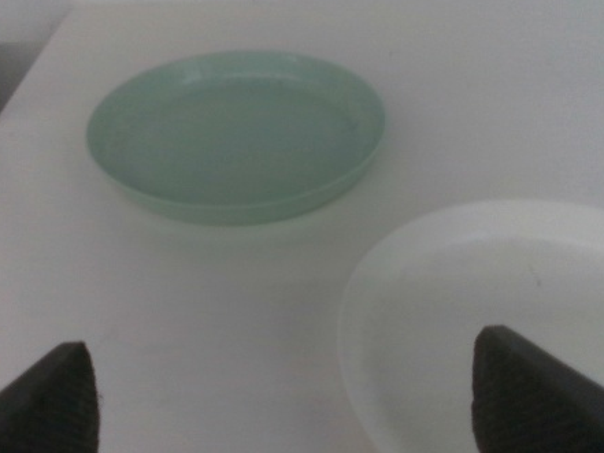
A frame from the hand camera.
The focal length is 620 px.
The mint bowl at (236, 137) and the surface at (167, 156) are 4.8 centimeters apart.
The image puts the mint bowl at (236, 137) at a depth of 41.0 centimeters.
The segment joining the surface at (556, 356) and the surface at (297, 28) has a length of 37.9 centimeters.
The distance from the camera to the surface at (3, 315) comes out to 29.6 centimeters.
